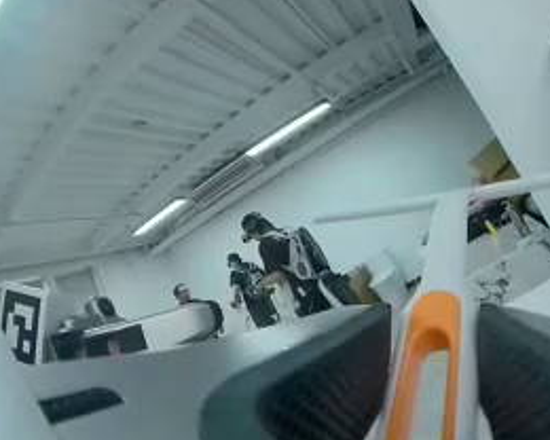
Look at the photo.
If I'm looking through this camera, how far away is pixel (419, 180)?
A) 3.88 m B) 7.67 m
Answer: A
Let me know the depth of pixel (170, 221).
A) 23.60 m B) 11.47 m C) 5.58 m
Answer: C
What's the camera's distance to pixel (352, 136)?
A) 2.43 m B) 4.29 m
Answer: B
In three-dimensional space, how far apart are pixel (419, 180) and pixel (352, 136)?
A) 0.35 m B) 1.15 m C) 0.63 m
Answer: B
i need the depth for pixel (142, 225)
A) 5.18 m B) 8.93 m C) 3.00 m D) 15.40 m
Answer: A
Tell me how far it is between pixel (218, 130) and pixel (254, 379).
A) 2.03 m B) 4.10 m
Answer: B
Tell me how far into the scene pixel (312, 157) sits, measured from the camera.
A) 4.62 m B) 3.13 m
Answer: A
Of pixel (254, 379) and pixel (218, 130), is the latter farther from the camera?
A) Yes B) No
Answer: A
